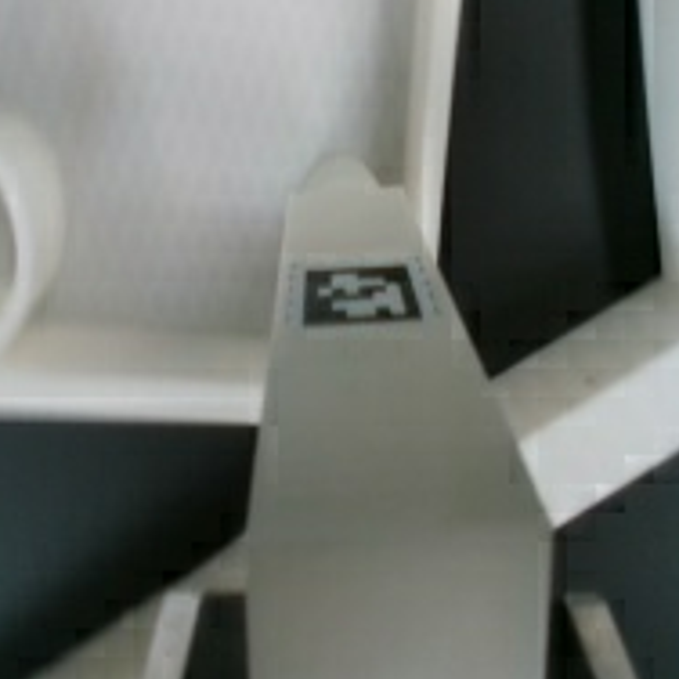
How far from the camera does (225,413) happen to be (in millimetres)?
189

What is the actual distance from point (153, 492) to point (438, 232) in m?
0.11

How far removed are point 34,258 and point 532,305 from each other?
0.526 ft

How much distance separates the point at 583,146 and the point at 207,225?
12.5 centimetres

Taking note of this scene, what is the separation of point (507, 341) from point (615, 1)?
7.0cm

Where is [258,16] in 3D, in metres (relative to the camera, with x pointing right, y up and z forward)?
(-0.024, 0.055, 0.171)

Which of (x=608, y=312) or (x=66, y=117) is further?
(x=608, y=312)

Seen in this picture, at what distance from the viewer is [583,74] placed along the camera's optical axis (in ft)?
0.61

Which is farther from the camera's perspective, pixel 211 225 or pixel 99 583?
pixel 99 583

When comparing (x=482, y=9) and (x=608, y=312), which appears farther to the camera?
(x=608, y=312)

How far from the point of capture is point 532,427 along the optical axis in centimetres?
17.8

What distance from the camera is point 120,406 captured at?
0.602 feet

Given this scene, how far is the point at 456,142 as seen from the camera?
187 mm

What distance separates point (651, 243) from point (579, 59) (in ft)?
0.15

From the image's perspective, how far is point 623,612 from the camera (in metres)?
0.23

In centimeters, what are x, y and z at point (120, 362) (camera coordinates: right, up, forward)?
(-6.9, -0.4, 18.2)

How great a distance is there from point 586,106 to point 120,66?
0.485 feet

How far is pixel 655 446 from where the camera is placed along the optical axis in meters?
0.18

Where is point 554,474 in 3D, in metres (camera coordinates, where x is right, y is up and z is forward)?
(0.067, -0.024, 0.179)

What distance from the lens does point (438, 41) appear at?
17.6cm

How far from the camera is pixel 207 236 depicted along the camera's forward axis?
0.18m
